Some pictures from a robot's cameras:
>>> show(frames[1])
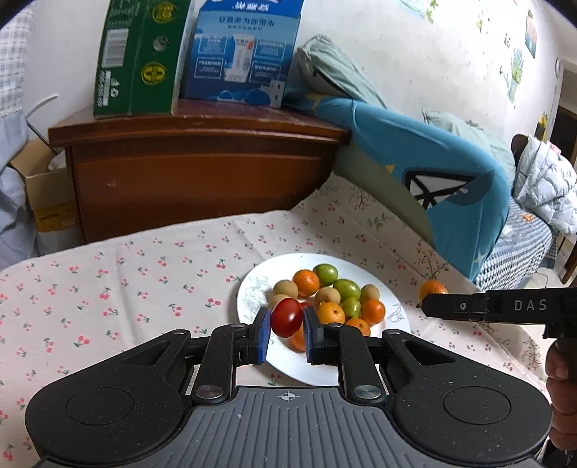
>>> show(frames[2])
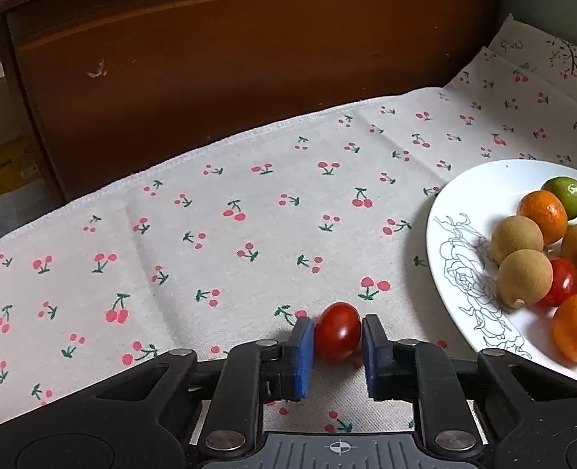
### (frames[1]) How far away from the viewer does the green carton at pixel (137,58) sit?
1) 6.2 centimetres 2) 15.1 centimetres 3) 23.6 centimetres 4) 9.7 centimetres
3

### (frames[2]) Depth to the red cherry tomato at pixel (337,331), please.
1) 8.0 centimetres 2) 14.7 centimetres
2

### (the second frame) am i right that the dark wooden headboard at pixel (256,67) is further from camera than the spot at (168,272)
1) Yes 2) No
1

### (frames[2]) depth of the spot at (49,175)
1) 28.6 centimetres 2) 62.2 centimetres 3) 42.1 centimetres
1

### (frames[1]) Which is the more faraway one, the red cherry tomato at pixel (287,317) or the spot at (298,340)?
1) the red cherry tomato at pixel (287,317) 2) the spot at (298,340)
2

